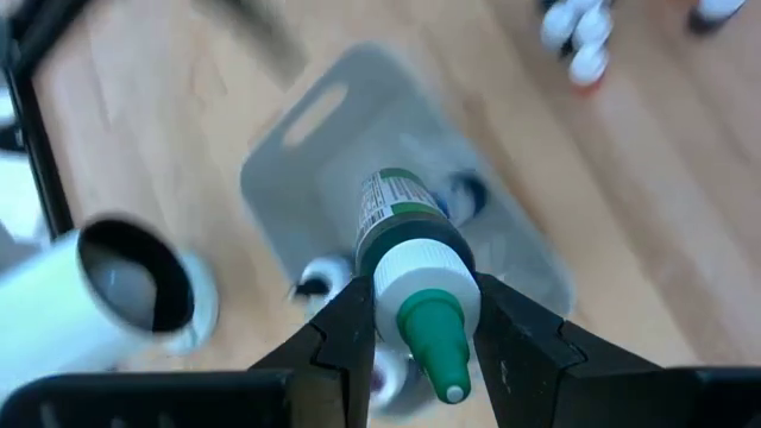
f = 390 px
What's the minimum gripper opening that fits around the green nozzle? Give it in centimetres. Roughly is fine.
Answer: 1
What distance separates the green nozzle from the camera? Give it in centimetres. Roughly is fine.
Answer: 8
